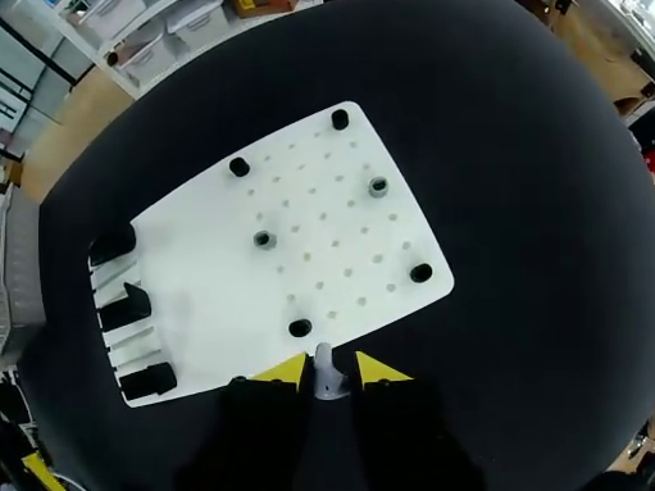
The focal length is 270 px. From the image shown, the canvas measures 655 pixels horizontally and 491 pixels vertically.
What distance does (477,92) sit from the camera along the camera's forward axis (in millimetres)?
184

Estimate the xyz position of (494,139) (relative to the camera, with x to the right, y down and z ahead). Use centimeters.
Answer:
(13.1, -8.7, 17.5)

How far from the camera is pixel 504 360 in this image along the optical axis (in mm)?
147

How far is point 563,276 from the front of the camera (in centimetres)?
15.0

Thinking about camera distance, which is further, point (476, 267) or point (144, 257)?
point (144, 257)

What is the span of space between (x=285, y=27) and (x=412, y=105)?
0.584ft

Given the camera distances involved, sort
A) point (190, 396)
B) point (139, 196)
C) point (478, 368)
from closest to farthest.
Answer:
point (478, 368)
point (190, 396)
point (139, 196)

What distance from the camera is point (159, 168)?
0.695 ft

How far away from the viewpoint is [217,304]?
17.5cm

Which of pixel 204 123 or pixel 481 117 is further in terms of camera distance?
pixel 204 123

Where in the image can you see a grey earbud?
(327, 377)

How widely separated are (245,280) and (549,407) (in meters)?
0.258

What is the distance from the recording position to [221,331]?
6.77 inches

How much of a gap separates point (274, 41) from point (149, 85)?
1508 millimetres

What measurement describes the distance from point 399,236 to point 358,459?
16.1 cm

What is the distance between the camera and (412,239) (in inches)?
6.53

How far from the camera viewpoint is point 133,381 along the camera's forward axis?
0.491ft

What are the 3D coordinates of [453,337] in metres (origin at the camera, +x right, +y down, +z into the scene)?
(0.082, 0.060, 0.156)
